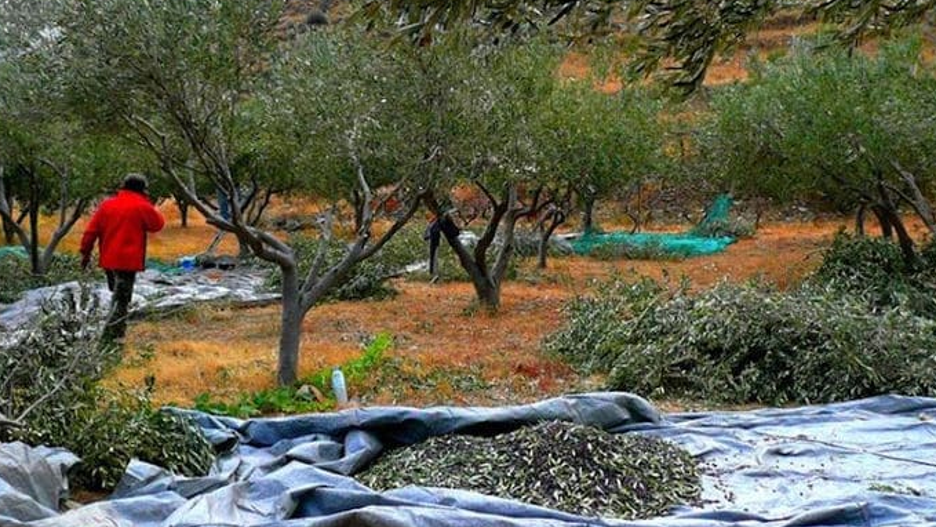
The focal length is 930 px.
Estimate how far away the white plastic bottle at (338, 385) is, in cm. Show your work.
Edge pixels: (336, 367), (342, 407)
True span ≈ 39.4 cm
Apparent span = √((342 − 336)² + (407 − 367)²) = 40 px
Distance = focal length × true span ÷ apparent span = 930 × 39.4 ÷ 40 = 916.0 cm
